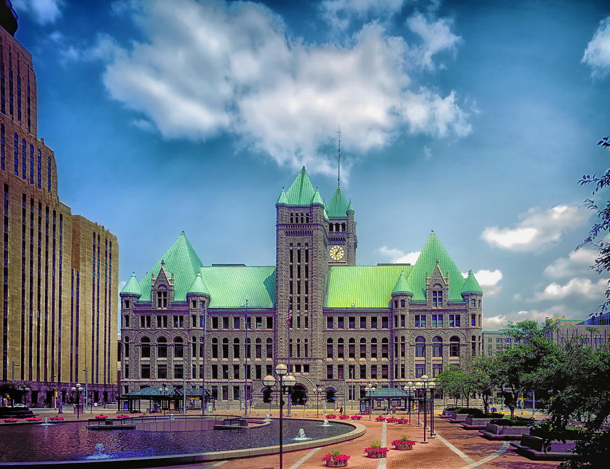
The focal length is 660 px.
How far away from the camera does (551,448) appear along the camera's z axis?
33.2 metres

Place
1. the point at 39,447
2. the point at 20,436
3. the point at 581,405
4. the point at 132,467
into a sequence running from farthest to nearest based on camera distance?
the point at 20,436 → the point at 39,447 → the point at 132,467 → the point at 581,405

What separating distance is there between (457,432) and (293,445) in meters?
19.1

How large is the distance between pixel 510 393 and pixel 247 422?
77.0ft

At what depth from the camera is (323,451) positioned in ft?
123

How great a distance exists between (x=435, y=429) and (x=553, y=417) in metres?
36.3

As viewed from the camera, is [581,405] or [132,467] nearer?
[581,405]

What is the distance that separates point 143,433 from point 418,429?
22.6 meters

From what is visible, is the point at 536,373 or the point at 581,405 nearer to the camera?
the point at 581,405

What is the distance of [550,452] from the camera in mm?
33049

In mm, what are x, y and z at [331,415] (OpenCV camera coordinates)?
(3127, 21255, 77586)

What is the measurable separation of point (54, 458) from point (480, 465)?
21.5 meters

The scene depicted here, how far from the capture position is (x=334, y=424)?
6002 cm

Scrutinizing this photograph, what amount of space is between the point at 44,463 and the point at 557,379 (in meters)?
22.3

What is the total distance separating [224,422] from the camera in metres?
55.6

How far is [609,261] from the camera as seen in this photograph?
19443 millimetres

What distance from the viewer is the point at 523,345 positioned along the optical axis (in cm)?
5242

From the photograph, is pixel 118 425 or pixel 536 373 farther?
pixel 118 425

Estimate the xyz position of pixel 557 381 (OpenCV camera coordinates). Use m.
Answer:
(10.35, 6.04, 27.07)

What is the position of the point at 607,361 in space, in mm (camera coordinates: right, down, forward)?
(13694, 5737, 29841)

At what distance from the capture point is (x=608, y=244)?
2008 centimetres

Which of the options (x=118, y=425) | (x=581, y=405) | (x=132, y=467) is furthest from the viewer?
(x=118, y=425)

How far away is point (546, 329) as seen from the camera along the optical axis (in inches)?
2092
